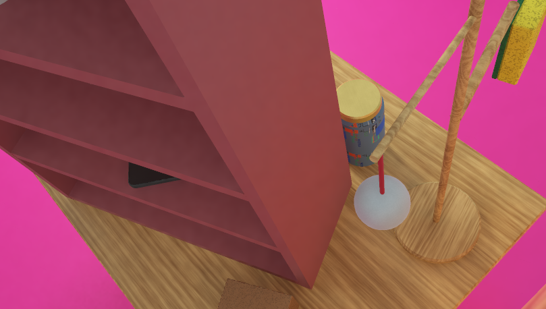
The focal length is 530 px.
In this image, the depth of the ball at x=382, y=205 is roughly 360 millimeters.
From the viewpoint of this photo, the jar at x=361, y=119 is 713 millimeters away.
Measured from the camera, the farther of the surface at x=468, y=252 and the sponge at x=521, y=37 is the surface at x=468, y=252.
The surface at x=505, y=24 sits 539 millimeters from the camera.
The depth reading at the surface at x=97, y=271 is 1535 millimeters.
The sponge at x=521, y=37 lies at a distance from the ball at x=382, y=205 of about 326 millimeters.
